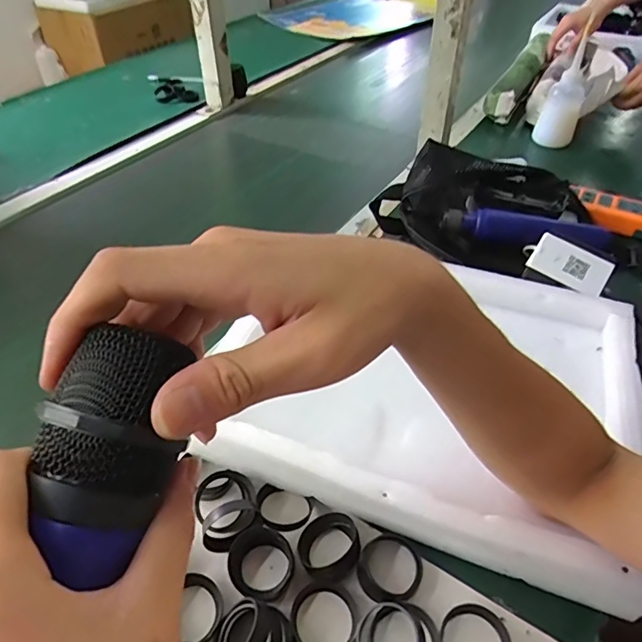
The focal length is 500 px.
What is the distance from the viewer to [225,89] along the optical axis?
3.218ft

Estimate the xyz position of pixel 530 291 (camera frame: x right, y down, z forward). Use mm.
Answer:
(217, -30, 512)

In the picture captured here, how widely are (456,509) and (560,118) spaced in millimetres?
813

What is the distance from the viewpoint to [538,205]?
639 millimetres

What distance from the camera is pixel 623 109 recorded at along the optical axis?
0.961 metres

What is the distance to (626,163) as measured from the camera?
0.900m

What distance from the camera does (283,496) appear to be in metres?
0.400

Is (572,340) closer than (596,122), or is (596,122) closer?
(572,340)

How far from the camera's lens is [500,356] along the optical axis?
0.860 feet

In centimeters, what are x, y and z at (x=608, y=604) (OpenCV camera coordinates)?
(19.2, 18.9, 33.0)

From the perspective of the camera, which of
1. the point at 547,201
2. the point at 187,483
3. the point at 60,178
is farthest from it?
the point at 60,178

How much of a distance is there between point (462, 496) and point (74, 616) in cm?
28.2

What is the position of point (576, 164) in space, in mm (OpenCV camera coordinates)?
(470, -288, 913)

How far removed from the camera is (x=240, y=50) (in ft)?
5.058

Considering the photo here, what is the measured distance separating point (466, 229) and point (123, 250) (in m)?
0.500

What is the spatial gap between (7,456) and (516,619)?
1.079 feet

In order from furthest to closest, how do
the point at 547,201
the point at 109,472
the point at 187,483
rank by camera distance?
the point at 547,201, the point at 187,483, the point at 109,472

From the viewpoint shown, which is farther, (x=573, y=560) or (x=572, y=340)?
(x=572, y=340)

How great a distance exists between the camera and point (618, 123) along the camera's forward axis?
93.3cm

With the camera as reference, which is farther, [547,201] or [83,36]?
[83,36]

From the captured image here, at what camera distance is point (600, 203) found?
0.668 meters

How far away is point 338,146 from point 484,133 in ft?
0.952
